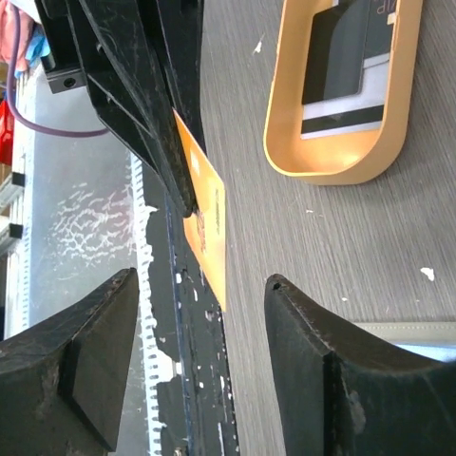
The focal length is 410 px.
if the hand moves 0.7 inches straight ahead, does it still fall short of the orange credit card
Format: JSON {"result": true}
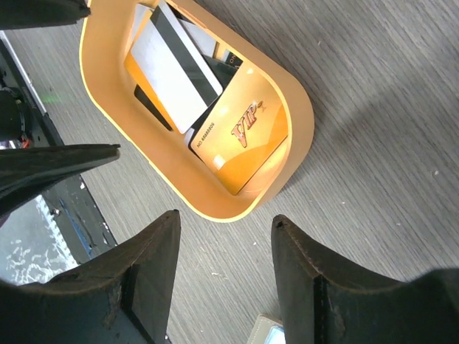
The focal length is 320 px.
if the hand moves 4 inches straight ahead, does it still fall short of the orange tray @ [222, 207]
Format: JSON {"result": false}
